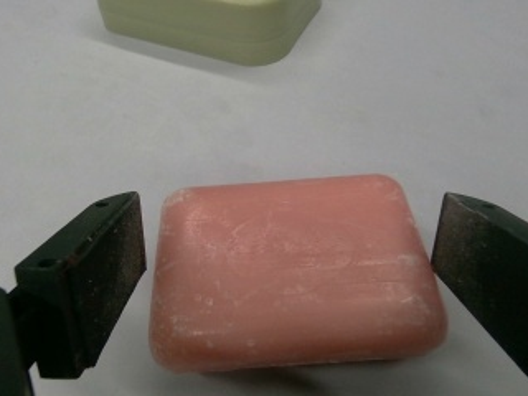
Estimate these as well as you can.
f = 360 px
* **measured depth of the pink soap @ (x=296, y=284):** 8 centimetres
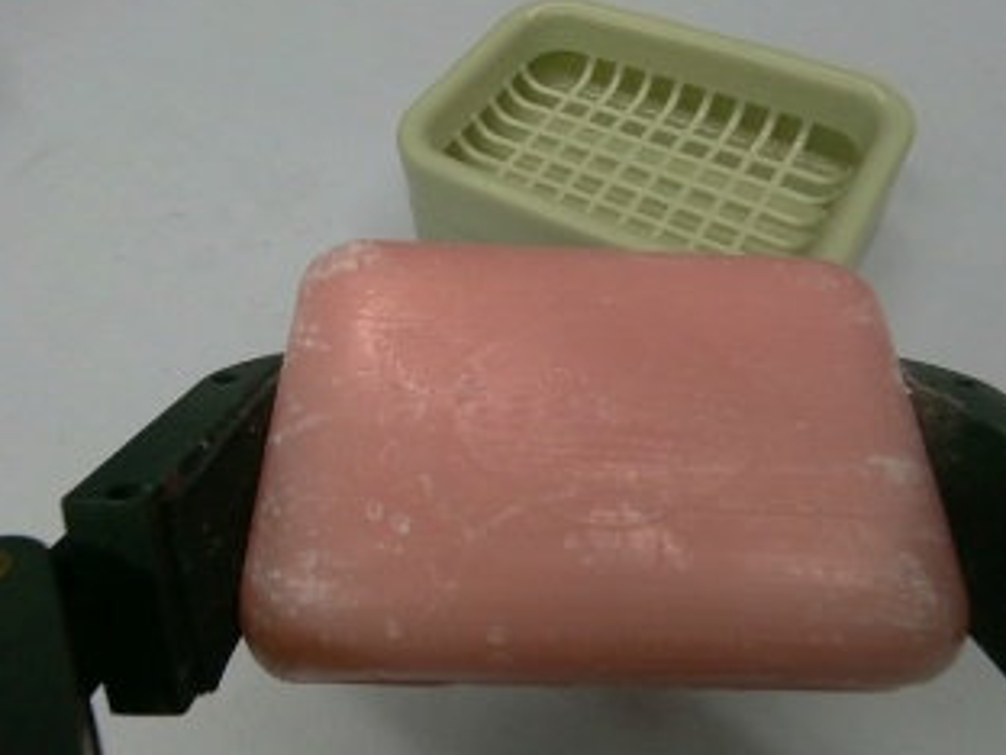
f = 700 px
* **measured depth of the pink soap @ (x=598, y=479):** 7 centimetres
